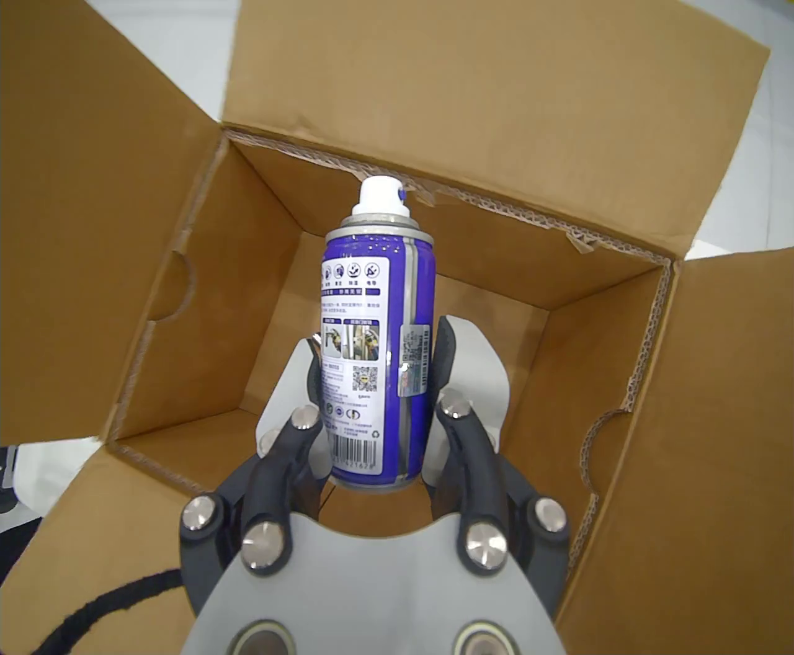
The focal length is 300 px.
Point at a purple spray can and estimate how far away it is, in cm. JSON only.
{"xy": [372, 348], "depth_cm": 9.7}
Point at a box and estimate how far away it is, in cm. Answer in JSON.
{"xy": [471, 86], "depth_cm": 15.5}
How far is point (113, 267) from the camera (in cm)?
16.4
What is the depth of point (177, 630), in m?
0.15
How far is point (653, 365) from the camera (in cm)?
16.3
